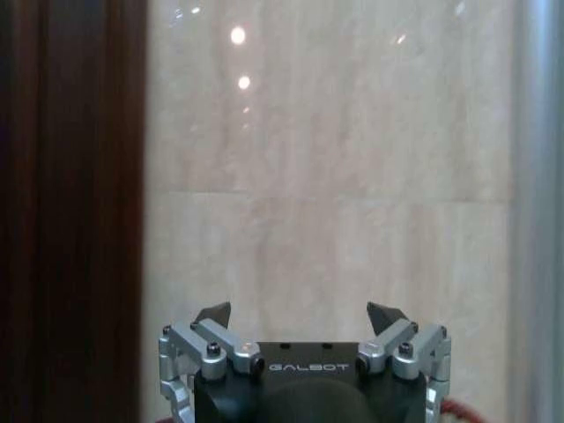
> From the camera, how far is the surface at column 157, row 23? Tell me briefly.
Somewhere near 0.349 m.
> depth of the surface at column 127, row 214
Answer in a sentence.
It's about 0.324 m away.
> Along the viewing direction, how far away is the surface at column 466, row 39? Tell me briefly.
0.397 m from the camera.
